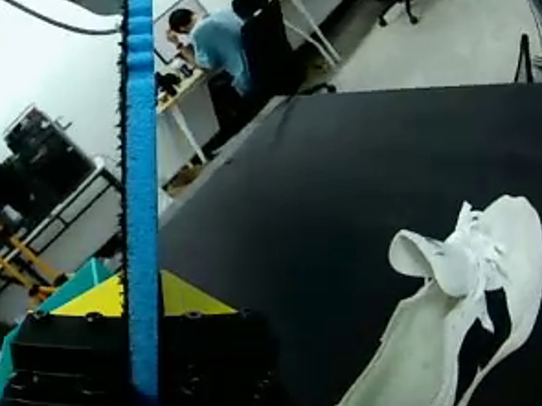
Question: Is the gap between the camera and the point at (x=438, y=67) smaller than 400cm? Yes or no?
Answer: Yes.

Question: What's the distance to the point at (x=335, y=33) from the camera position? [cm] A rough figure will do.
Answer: 369cm.

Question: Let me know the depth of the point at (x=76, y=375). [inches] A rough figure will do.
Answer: 3in.

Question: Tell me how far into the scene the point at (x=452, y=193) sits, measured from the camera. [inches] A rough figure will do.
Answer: 19in.

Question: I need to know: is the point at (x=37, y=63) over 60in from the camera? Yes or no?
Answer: Yes.

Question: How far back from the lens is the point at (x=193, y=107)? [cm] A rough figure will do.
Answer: 315cm.

